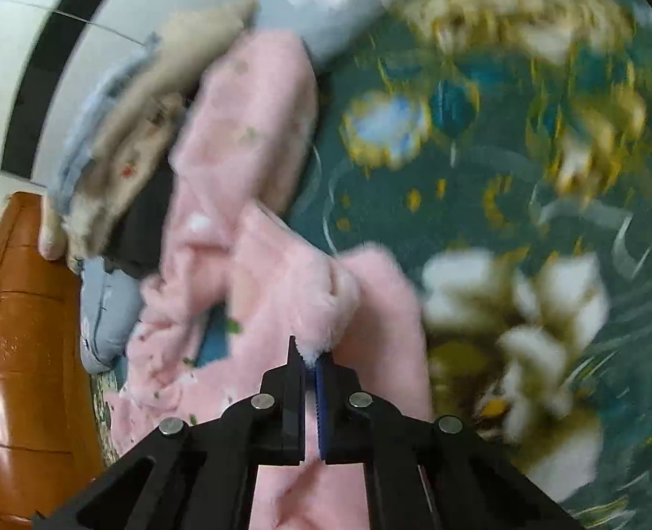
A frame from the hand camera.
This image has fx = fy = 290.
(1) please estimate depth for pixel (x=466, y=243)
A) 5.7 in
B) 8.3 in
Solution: A)
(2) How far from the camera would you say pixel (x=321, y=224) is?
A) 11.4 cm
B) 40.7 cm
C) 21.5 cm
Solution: C)
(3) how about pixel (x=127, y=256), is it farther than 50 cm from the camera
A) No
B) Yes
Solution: A)
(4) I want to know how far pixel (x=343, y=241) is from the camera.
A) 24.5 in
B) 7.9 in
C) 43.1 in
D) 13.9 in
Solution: B)
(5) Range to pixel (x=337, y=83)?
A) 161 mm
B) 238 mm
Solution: B)
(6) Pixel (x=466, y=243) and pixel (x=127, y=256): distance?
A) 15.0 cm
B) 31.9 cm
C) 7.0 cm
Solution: B)
